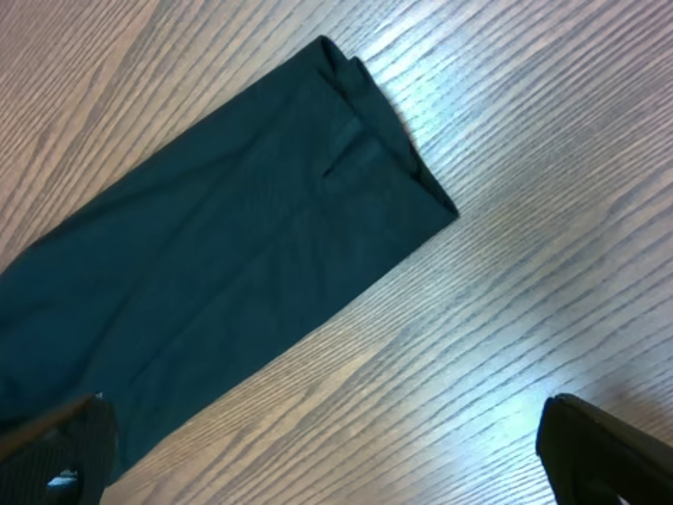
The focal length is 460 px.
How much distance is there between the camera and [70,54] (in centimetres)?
33.3

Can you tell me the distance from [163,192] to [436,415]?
0.817 ft

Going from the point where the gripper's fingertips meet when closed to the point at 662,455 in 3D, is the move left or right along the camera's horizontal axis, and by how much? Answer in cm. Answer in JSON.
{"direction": "right", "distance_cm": 5.0}

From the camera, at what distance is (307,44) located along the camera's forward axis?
0.287 metres

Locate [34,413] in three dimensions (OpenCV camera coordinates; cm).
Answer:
(-26.9, 14.3, 39.7)

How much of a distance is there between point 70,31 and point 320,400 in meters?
0.330

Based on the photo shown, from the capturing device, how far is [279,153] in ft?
0.976

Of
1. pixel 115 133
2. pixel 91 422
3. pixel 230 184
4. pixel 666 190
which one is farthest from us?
pixel 115 133

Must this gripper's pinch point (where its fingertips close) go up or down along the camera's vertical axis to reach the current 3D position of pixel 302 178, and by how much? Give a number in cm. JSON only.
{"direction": "up", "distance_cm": 8.2}

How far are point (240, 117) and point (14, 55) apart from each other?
7.99 inches

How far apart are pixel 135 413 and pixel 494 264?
0.310 m

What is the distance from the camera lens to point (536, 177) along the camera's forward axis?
26.9cm

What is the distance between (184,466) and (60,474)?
345mm

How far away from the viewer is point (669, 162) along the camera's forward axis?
251 millimetres

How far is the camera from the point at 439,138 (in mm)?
279

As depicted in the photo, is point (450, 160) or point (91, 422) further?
point (450, 160)

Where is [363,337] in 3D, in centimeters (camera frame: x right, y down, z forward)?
(1.9, 5.9, 31.7)

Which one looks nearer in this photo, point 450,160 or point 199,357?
point 450,160

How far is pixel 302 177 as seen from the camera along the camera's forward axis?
0.968 feet

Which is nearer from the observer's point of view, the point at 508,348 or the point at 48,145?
the point at 508,348

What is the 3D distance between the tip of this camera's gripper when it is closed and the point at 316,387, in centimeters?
24.8

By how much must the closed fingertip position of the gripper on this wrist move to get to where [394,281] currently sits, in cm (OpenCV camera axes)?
(4.1, -1.6, 20.7)

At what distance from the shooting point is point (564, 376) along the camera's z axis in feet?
0.942

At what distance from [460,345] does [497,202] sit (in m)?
0.095

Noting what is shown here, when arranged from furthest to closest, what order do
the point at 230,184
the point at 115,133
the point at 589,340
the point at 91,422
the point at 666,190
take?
1. the point at 115,133
2. the point at 230,184
3. the point at 589,340
4. the point at 666,190
5. the point at 91,422

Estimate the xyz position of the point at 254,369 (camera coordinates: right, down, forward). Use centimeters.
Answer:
(-6.1, 8.7, 33.6)

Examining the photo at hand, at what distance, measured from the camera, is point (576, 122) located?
258 millimetres
